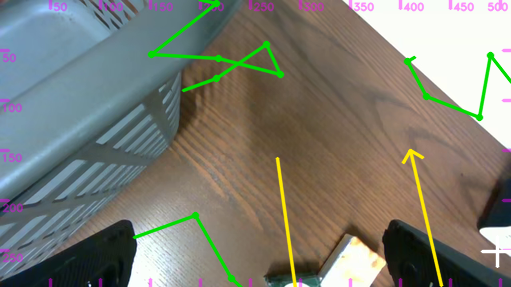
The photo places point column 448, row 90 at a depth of 40.7 cm.
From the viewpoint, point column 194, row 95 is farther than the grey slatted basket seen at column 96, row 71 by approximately 26.2 cm.
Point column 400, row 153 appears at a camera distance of 38.2 cm.
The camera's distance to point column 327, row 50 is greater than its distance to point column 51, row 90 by 31.5 cm.
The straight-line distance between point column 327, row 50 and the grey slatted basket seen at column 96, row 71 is 36.8 cm.
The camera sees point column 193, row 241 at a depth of 31.2 cm.
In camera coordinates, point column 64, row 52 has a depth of 29.6 cm.
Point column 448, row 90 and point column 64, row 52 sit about 53.8 cm from each other.
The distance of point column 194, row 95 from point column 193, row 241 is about 18.4 cm.
